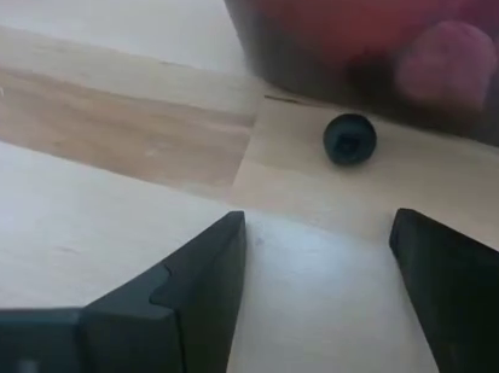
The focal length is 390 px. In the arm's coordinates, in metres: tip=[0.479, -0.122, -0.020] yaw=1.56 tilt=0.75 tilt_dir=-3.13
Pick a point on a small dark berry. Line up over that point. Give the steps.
Small dark berry: at (348, 137)
Where the gripper would land: (322, 223)
Offset right in the picture: about 0.007 m
Offset up in the picture: about 0.022 m
Picture right, in the arm's axes = (cos(yaw), sin(yaw)) = (cos(1.56), sin(1.56)) = (0.011, 1.000)
Picture up, in the arm's axes = (-sin(yaw), cos(yaw)) = (-1.000, 0.011)
Move = offset right * picture right + offset up * picture up = 0.007 * (0.011, 1.000) + 0.022 * (-1.000, 0.011) = (-0.022, 0.007) m
Target = tip + move = (0.479, -0.122) + (-0.022, 0.007) = (0.457, -0.115) m
Distance to move = sqrt((-0.022)^2 + 0.007^2) = 0.023 m
Lined up already (within 0.02 m)? 0.023 >= 0.02, so no
